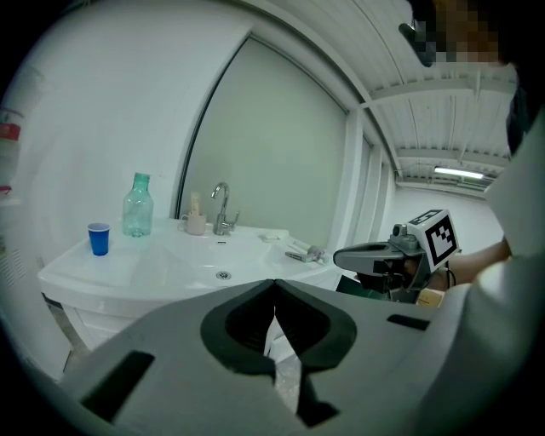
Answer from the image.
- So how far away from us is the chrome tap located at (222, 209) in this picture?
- 616 mm
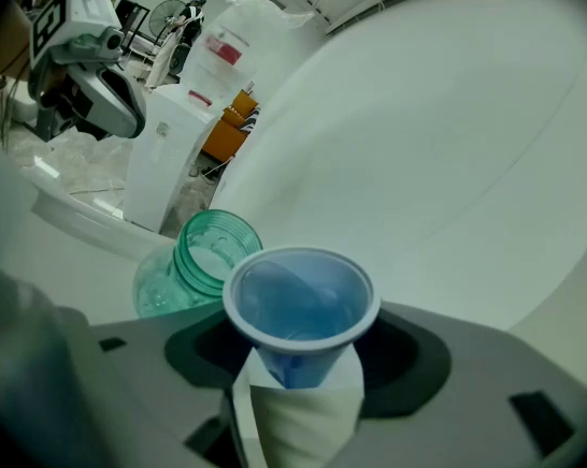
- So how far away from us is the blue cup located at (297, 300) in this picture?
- 106 mm
